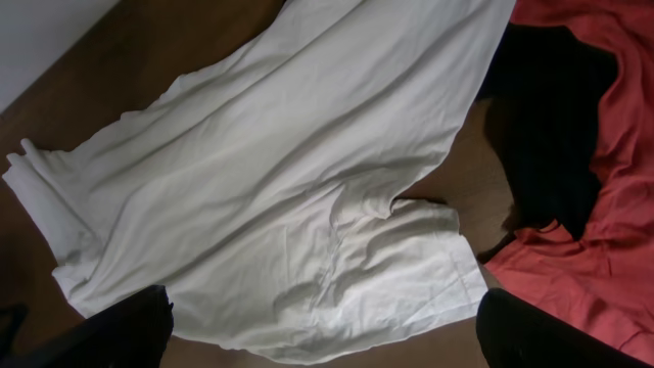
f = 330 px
What is the two-direction offset between the gripper axis and the black garment near (553, 75) (inches)? 7.9 to the right, then 1.5 up
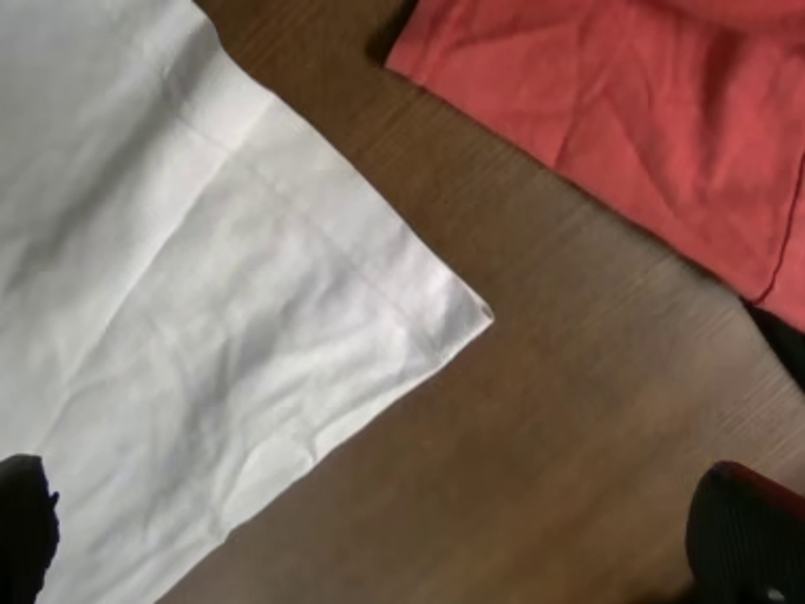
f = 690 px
What is the two-direction offset between the gripper axis and the red cloth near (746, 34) (inches)? 4.5 to the right, then 1.7 up
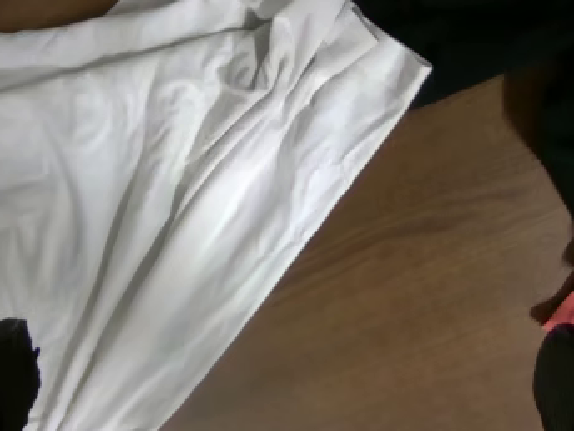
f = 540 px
What is the two-direction offset between the gripper axis and the black garment near (488, 9) (inches)? 4.7 to the right, then 0.6 up
